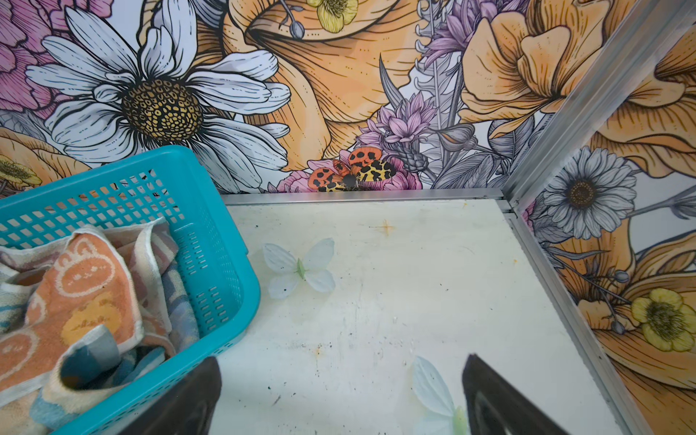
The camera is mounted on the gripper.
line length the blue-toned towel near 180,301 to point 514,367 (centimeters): 40.4
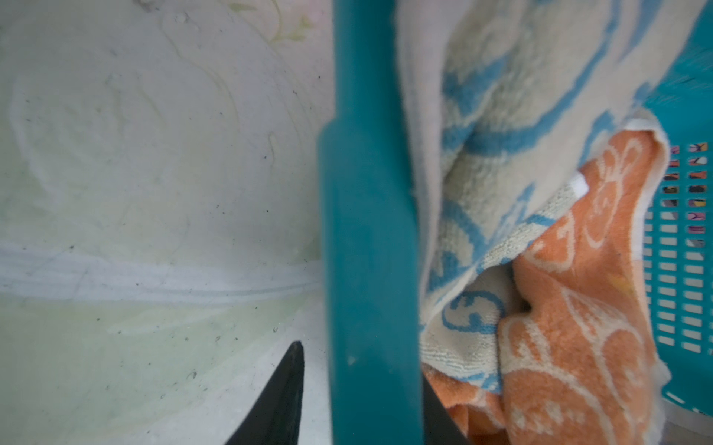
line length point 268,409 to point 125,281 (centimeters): 9.4
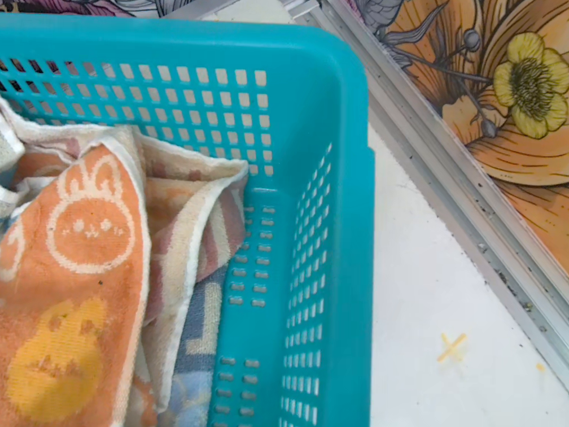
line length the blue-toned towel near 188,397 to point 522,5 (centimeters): 30.0
